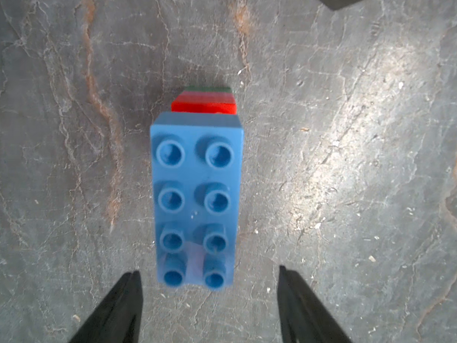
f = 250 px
Along the approach vector, what's the offset from the TCP to the short blue brick at column 195, row 140? Give it in cm. Format: JSON
Answer: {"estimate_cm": 1.5}
teleop check: sideways distance from claw to the short blue brick at column 195, row 140? Give it in cm. Format: JSON Positive means left.
Answer: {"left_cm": 0.3}
Is it an upward or downward move in the gripper's image to point at the short blue brick at column 195, row 140? Format: JSON
Answer: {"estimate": "up"}
